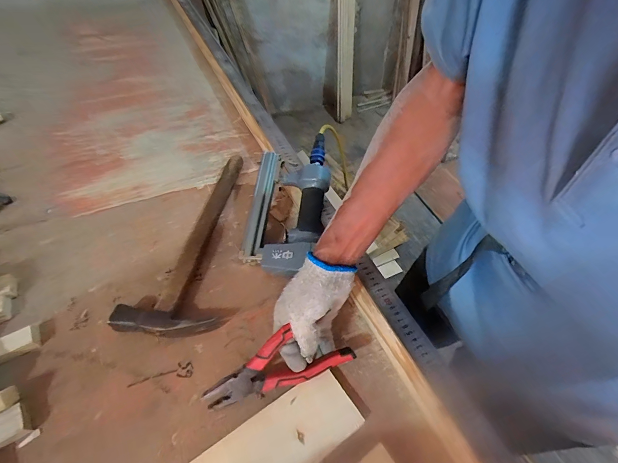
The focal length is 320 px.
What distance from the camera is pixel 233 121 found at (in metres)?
0.795

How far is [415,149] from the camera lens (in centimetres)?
38.5

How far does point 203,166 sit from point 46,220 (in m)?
0.299

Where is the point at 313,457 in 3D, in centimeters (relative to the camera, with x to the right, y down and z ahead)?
(0.5, 25.6, 36.0)

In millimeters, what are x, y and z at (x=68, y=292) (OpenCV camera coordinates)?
(-372, 94, 494)

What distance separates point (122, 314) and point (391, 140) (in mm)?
431

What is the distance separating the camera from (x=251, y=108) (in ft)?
2.405

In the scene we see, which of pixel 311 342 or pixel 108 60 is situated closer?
pixel 311 342

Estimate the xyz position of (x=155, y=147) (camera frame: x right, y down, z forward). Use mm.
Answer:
(-356, -195, 739)

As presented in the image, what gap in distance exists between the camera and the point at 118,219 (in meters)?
0.591

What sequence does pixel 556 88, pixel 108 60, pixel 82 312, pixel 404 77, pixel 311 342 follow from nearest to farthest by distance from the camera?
pixel 556 88 < pixel 311 342 < pixel 82 312 < pixel 108 60 < pixel 404 77

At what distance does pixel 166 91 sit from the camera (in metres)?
0.869

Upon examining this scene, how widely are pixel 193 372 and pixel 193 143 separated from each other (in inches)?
20.42

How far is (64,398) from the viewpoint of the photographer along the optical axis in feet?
1.328

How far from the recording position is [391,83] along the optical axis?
6.527ft

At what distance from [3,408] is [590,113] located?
61.2cm

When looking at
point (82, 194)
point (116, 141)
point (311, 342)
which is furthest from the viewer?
point (116, 141)

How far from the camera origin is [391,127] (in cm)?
39.1

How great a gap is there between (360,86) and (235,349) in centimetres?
197.3

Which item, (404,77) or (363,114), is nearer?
(404,77)

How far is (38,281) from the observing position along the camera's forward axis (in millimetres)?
509

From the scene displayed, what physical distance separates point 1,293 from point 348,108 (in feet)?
6.539

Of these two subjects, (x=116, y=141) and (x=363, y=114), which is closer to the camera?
(x=116, y=141)
